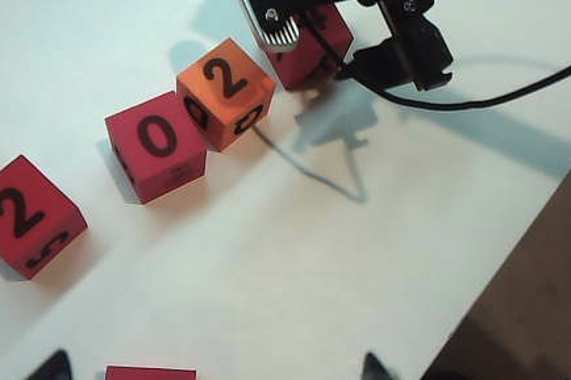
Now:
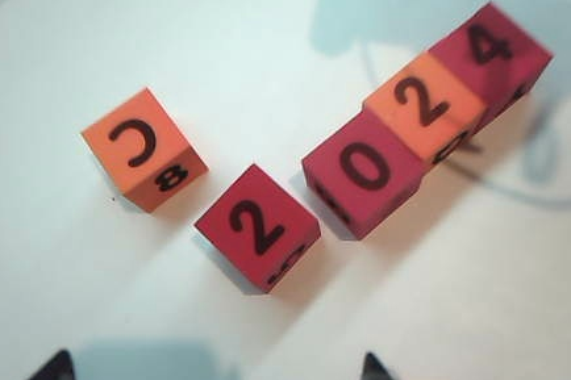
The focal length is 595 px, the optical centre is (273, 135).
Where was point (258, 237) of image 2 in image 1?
[18, 222]
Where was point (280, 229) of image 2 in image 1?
[41, 214]
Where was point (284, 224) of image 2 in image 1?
[45, 210]
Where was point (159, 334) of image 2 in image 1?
out of view
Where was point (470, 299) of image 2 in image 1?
[213, 280]
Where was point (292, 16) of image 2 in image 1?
[81, 28]
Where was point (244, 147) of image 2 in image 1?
[20, 144]
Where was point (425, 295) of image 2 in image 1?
[176, 278]
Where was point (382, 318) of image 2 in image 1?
[135, 299]
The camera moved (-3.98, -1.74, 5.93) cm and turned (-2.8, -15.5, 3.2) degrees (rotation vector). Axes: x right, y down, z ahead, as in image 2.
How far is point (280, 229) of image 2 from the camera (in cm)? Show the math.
Match in image 1: (41, 214)
Lens distortion: small
With the camera's turn undone = (41, 214) rotated by (2.8, 15.5, -3.2) degrees = (217, 188)
Disparity in x = 217 - 280 = -63 px
Pixels from centre = 217 - 273 = -56 px
Depth = (focal length × move right - pixels from centre × move ahead) / disparity = (595 × (-3.98) - (-56) × 5.93) / (-63) = (-2368.1 - (-332.08)) / (-63) = -2036.02 / (-63) = 32.3 cm
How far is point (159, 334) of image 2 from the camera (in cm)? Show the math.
Match in image 1: out of view, so can't triangulate
Depth ≈ 36.8 cm
